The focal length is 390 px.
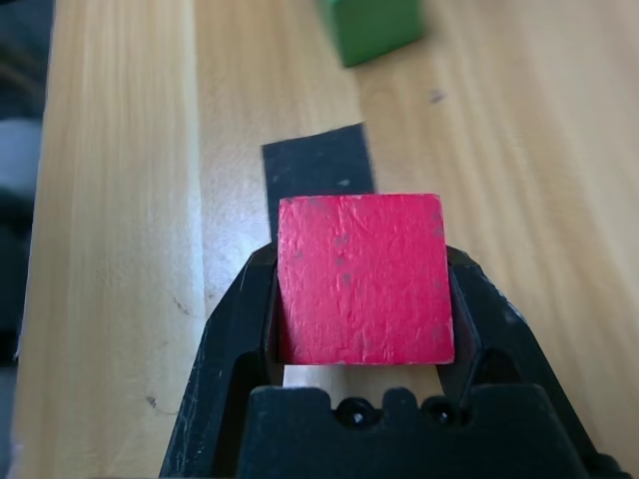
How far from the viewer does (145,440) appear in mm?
151

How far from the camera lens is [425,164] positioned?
6.56 inches

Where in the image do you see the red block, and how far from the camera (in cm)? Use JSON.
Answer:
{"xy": [361, 278], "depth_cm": 10.0}

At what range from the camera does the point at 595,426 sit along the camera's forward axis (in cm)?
12.6

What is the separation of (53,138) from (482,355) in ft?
0.75

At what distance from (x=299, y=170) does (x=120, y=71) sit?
12.2 centimetres

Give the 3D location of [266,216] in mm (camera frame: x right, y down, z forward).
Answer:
(-21, -10, 172)

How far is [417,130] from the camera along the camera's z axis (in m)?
0.17

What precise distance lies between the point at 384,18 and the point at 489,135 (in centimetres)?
6.7

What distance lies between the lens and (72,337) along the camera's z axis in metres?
0.17

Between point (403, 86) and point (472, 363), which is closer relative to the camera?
point (472, 363)

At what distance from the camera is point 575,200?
5.91 inches

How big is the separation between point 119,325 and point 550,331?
0.557 ft

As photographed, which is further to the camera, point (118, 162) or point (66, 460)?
point (118, 162)

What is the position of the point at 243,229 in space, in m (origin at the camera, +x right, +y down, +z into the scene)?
(-0.031, -0.005, 0.173)

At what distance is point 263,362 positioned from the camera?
0.08 metres

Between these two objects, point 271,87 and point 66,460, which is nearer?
point 66,460

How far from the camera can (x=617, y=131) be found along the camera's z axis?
15.5 centimetres
